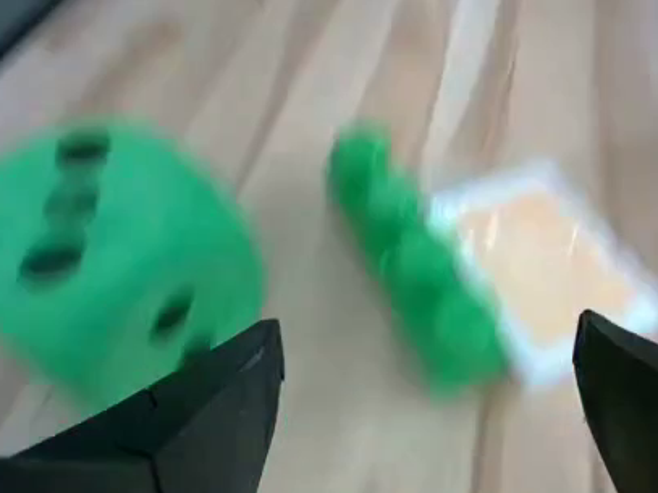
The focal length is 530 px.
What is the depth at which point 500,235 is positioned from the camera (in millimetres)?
225

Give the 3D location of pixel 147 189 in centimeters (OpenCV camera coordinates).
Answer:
(-5.8, -1.8, 17.7)

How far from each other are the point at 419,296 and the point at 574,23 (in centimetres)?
26.9

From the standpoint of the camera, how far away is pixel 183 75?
1.130 feet

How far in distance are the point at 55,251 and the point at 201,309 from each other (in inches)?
1.90

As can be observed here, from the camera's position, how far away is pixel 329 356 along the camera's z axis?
223 millimetres

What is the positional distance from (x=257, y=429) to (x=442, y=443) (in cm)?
12.8

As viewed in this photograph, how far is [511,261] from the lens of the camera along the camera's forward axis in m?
0.217

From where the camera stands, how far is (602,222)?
0.248 m

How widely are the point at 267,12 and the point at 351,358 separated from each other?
27.3cm

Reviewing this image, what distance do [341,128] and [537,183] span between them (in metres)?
0.117

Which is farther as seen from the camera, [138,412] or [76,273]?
[76,273]

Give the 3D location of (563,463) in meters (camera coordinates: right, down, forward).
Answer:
(0.088, 0.082, 0.187)

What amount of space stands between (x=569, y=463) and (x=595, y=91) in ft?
0.739

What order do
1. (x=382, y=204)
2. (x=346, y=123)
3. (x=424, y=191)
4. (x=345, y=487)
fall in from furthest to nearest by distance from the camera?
(x=346, y=123) → (x=424, y=191) → (x=382, y=204) → (x=345, y=487)

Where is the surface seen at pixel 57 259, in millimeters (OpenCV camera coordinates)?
(-79, 4, 164)

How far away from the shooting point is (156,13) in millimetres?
390

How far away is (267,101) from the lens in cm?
32.2

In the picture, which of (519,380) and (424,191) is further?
(424,191)

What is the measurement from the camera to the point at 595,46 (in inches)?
13.06

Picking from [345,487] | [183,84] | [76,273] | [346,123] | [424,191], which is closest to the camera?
[76,273]

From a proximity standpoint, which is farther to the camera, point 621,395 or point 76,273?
point 76,273

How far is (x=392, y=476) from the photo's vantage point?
0.193 metres
